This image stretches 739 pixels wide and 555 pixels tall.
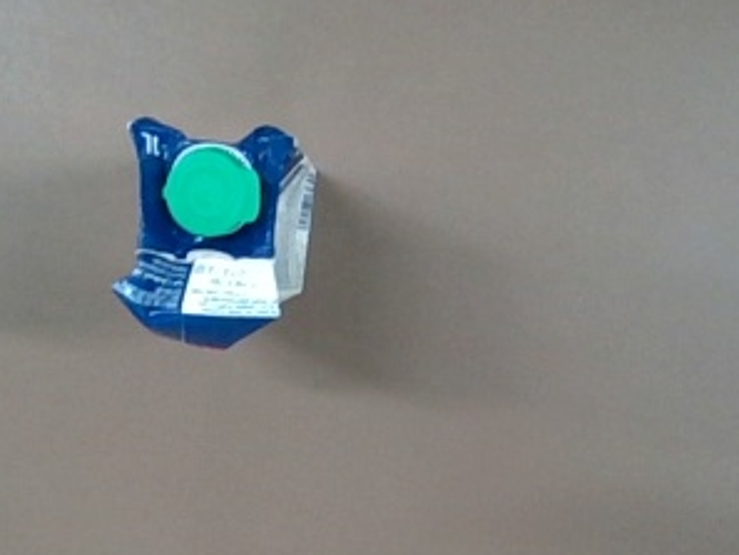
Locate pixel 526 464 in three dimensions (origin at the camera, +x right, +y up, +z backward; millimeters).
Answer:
(90, -108, -555)

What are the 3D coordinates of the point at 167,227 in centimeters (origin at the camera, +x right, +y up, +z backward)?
(-7.3, 1.8, -34.8)

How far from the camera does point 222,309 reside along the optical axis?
1.124 ft

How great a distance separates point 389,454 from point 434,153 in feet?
0.56

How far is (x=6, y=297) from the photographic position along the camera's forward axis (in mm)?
541

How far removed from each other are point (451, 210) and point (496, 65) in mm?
81

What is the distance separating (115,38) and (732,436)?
41.3 centimetres

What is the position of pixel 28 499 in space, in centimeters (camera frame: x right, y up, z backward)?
(-20.1, -13.0, -54.8)

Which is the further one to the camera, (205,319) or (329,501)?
(329,501)

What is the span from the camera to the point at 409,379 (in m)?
0.55

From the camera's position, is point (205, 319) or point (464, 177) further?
point (464, 177)

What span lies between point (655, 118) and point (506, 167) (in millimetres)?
85

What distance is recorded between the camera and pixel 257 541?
55.3cm

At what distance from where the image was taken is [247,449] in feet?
1.80

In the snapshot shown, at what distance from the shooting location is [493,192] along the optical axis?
1.790ft

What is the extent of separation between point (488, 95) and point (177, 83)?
0.17 m

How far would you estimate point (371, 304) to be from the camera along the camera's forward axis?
1.795 ft

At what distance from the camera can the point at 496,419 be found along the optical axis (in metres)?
0.55

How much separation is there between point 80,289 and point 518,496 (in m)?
0.28

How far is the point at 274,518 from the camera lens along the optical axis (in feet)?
1.81
